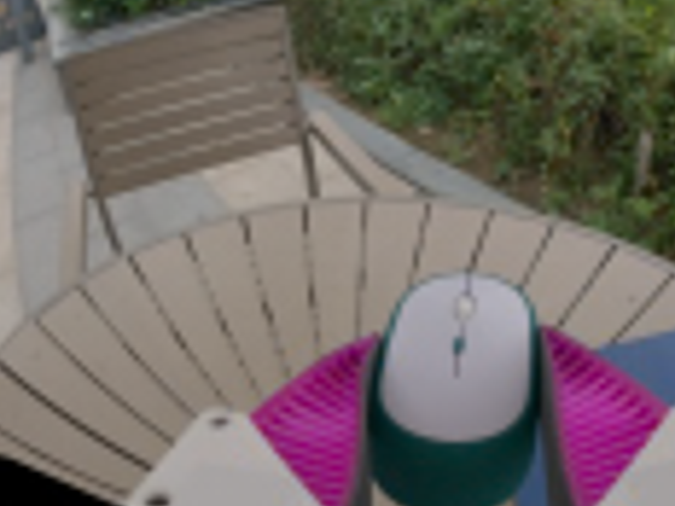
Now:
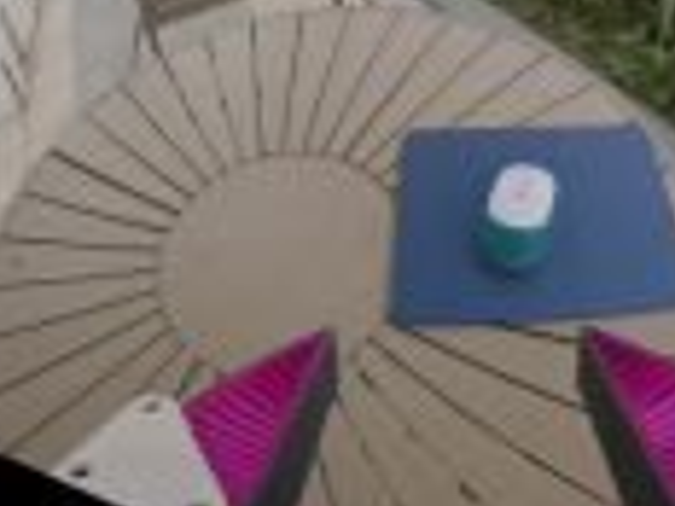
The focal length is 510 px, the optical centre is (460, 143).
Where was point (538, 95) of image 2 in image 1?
[620, 296]
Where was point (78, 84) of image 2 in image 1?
[17, 236]
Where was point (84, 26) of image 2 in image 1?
[22, 171]
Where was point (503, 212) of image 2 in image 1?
hidden
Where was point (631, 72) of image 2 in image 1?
[609, 226]
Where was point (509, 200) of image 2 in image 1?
hidden
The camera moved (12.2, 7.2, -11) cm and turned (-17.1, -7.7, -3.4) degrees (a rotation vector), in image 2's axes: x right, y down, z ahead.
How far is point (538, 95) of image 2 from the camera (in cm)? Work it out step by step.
In image 1: (620, 296)
Lens distortion: too large to triangulate
Depth ≈ 56.3 cm
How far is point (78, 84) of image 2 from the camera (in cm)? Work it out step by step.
In image 1: (17, 236)
Lens distortion: too large to triangulate
Depth ≈ 173.1 cm
